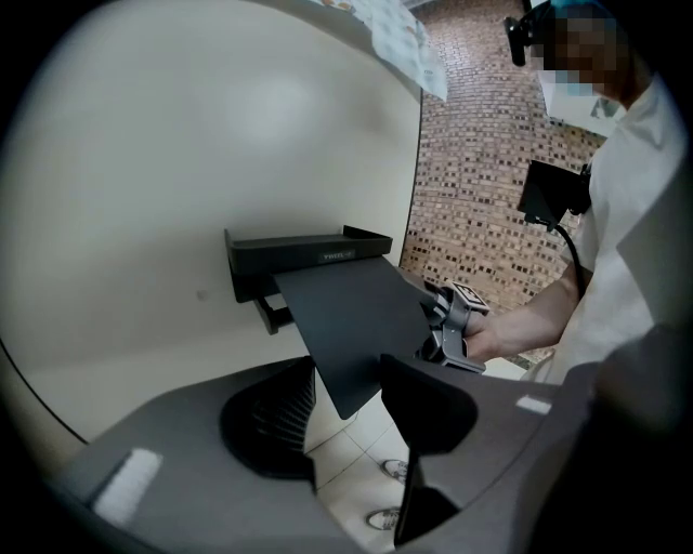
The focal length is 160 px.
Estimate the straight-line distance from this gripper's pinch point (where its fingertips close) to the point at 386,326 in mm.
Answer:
29

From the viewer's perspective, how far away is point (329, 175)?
0.721 feet

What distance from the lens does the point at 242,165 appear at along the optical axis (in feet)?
0.474

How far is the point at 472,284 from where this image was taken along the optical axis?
5.126ft

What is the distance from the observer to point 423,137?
4.866 ft

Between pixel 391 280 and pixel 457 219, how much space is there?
190.6 cm

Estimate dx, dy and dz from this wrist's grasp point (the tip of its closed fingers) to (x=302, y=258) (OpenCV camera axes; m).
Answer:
(-0.045, -0.068, 0.022)

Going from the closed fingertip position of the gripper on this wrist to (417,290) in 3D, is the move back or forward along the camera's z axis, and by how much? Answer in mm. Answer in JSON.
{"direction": "forward", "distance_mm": 105}

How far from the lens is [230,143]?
12.6 centimetres

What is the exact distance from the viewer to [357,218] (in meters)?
0.285

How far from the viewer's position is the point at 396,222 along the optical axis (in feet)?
1.214

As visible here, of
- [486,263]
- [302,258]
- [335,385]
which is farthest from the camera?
[486,263]

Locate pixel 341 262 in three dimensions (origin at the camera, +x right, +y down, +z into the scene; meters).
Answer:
(-0.005, -0.013, 0.151)

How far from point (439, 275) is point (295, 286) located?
2031 mm

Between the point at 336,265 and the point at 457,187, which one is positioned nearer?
the point at 336,265

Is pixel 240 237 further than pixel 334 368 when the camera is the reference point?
Yes

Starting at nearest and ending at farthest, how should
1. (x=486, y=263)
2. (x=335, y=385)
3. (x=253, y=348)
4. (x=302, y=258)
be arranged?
(x=335, y=385), (x=302, y=258), (x=253, y=348), (x=486, y=263)

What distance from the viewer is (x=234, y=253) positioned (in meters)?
0.098

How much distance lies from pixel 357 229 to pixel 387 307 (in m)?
0.148

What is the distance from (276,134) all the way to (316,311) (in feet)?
0.696

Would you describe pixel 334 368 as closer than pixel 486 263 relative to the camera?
Yes

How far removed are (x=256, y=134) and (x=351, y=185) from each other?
0.521 ft

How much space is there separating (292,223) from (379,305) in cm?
16.1

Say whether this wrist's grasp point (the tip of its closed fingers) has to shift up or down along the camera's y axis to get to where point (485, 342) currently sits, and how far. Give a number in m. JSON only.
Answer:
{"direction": "down", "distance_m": 0.038}

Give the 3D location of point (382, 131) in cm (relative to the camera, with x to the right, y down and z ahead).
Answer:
(6.9, -28.0, 25.1)

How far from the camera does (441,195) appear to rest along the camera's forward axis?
1.570 metres

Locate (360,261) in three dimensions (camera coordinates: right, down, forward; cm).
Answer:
(1.3, -1.4, 15.7)
